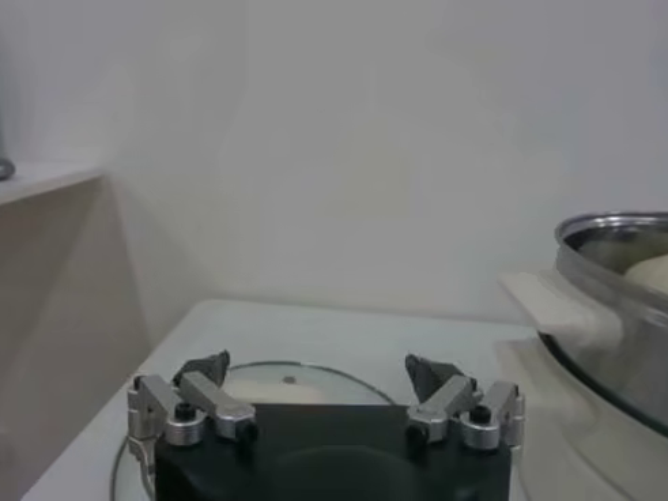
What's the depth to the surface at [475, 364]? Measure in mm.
549
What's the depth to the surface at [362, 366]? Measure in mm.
538
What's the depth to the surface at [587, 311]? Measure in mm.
267
